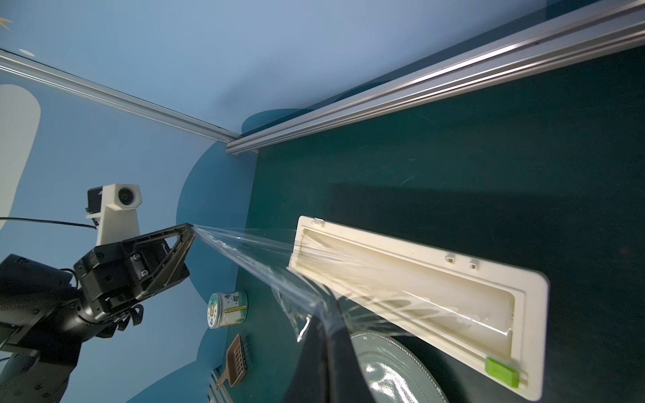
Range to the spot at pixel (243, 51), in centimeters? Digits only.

37.8

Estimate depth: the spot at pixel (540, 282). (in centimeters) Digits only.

18.5

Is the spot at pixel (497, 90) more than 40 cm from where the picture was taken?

No

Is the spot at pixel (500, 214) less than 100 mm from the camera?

No

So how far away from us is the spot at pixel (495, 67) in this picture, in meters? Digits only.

0.253

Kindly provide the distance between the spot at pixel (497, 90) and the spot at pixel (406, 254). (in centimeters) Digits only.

23.6

